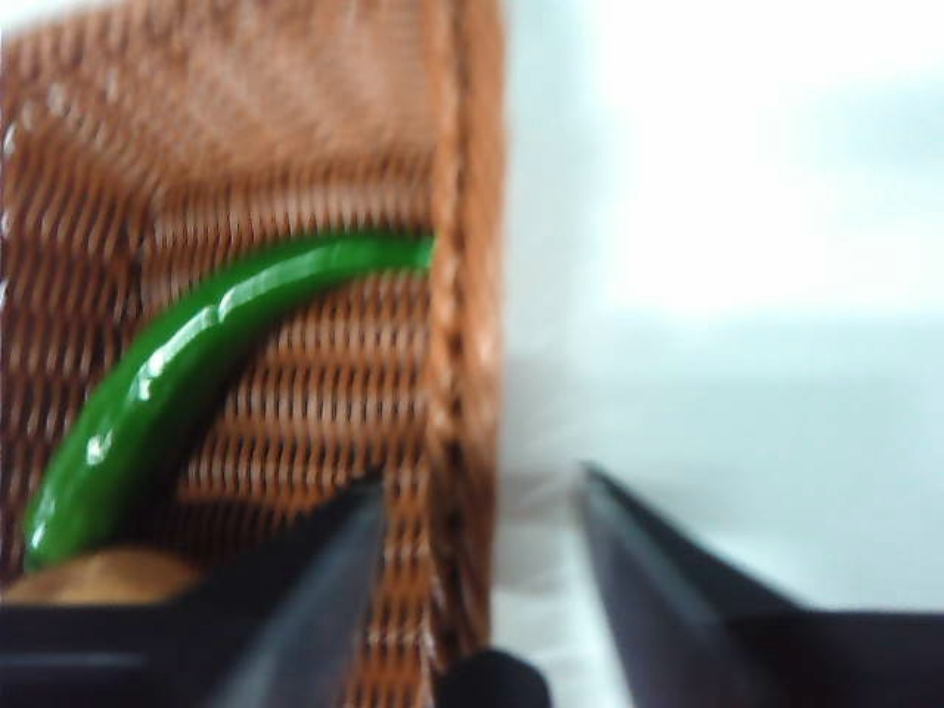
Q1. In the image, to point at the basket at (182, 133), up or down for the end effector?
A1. Up

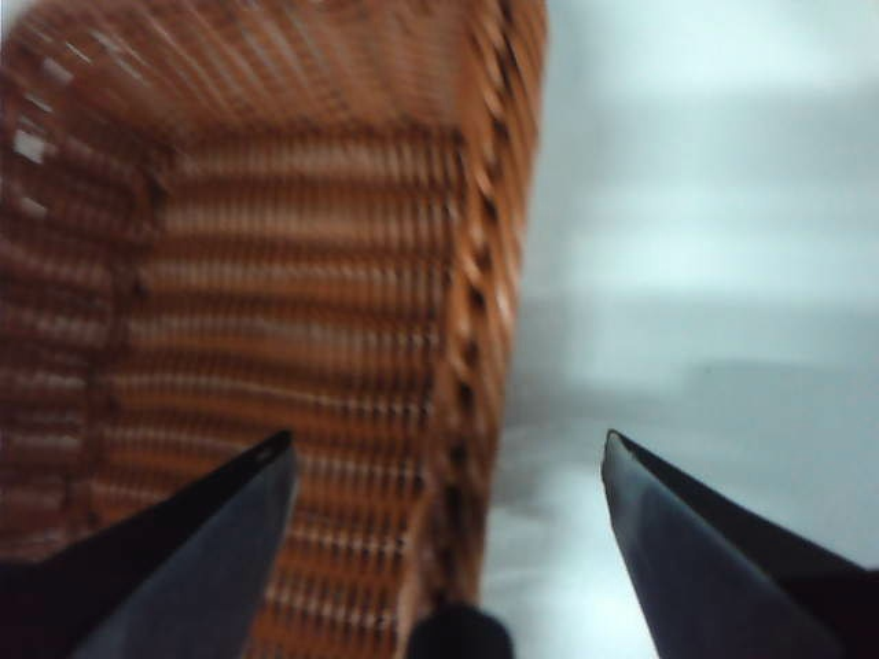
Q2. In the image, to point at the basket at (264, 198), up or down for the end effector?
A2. Up

